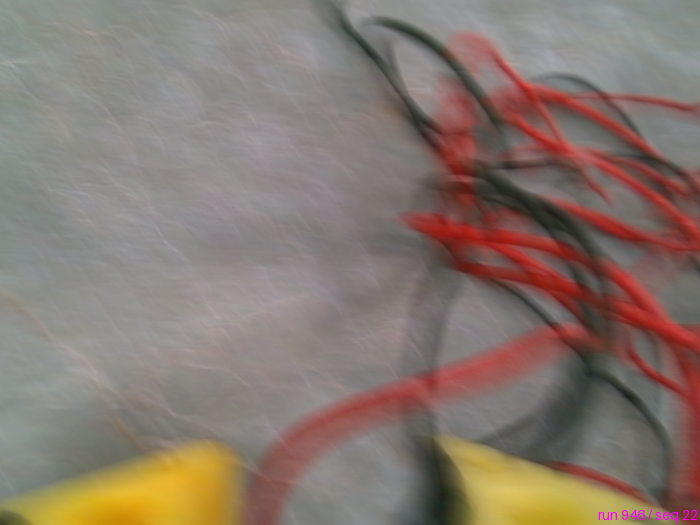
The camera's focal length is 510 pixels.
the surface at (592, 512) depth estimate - 66 mm
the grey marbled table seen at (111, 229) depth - 148 mm
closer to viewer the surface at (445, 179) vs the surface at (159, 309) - the surface at (159, 309)
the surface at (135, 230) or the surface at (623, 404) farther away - the surface at (623, 404)
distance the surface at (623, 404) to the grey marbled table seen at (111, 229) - 206 mm
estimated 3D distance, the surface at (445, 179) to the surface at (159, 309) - 112 mm
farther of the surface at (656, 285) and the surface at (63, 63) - the surface at (656, 285)
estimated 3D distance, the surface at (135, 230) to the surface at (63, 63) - 59 mm
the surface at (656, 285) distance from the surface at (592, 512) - 206 mm
